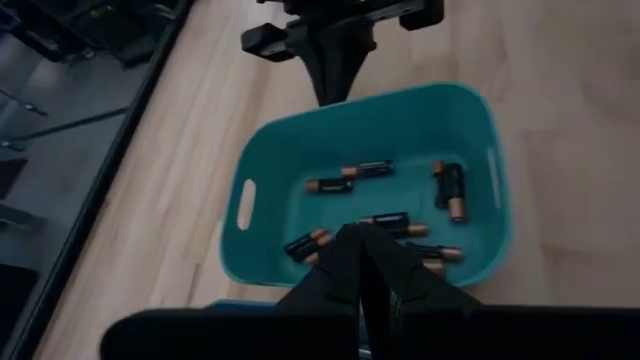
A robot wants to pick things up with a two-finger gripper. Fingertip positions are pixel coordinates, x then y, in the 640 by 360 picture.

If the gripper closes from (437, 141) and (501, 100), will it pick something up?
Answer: Yes

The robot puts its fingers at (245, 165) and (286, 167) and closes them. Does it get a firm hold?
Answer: Yes

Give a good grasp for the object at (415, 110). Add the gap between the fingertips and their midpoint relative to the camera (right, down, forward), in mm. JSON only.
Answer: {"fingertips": [[412, 195], [542, 193]], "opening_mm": 80, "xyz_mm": [102, 8, 217]}

